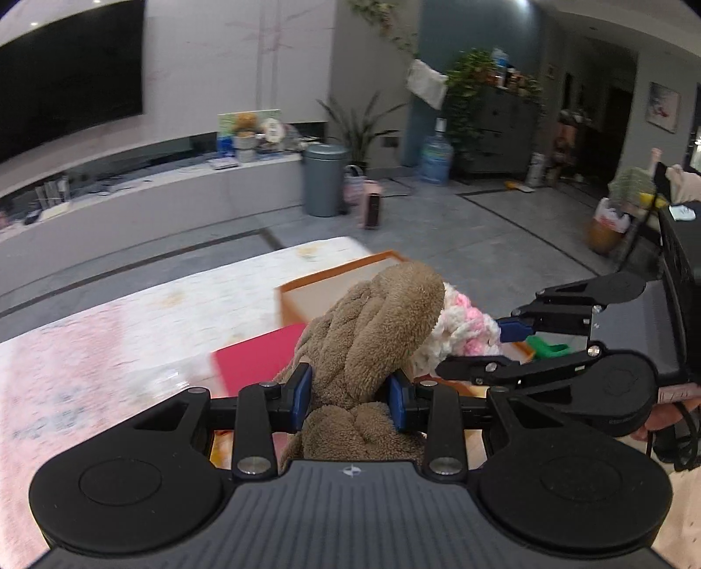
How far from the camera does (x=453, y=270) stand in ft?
4.671

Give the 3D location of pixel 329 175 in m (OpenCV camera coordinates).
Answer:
(-0.120, -0.604, 1.607)

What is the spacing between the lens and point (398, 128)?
2184 millimetres

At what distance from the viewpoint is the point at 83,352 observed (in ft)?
1.283

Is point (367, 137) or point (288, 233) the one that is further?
point (367, 137)

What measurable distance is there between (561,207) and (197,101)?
2.999 meters

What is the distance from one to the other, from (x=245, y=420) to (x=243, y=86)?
187.3 cm

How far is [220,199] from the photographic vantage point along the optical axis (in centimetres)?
153.8

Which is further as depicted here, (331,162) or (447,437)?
(331,162)

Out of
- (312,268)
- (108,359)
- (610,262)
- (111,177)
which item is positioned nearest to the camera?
(108,359)

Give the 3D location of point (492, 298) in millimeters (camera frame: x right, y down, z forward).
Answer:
(584, 22, 1281)

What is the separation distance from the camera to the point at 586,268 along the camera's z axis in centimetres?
162.5

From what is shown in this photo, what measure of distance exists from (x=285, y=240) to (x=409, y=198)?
98.2 cm

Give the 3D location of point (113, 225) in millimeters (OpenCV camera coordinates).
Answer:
(-1154, -328, 1246)

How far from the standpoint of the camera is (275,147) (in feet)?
5.483

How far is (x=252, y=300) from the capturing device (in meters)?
0.540

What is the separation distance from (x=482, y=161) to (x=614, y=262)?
137.8 cm

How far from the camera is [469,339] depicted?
18.6cm

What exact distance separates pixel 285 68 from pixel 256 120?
1.178 feet

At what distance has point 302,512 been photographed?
0.165 feet

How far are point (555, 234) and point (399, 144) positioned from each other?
132.5cm

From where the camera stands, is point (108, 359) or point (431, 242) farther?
point (431, 242)

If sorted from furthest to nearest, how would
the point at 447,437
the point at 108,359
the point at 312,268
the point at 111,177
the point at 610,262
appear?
the point at 610,262, the point at 111,177, the point at 312,268, the point at 108,359, the point at 447,437
